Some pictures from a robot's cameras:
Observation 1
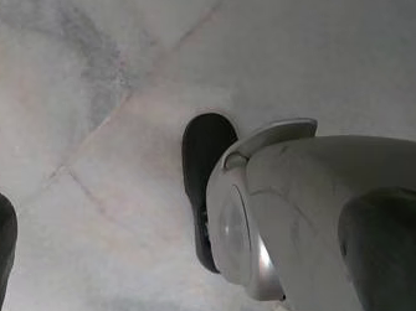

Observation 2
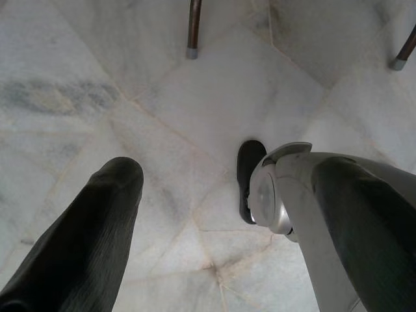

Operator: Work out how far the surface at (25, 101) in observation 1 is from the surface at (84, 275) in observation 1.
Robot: Just about 21.8 cm.
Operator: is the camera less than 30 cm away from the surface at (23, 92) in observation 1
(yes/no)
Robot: No.
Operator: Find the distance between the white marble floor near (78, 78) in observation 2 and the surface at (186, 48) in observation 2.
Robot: Somewhere around 24.2 cm.
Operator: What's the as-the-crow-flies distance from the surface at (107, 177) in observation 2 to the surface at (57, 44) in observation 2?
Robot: Best guess: 61.5 cm.
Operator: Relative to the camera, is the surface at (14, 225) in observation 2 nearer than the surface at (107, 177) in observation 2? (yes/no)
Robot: No.
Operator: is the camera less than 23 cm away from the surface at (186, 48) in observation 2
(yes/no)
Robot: No.
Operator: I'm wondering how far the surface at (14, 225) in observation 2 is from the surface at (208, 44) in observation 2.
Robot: It comes to 59.0 cm.
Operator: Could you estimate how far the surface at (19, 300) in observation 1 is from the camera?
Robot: It's roughly 58.4 cm from the lens.
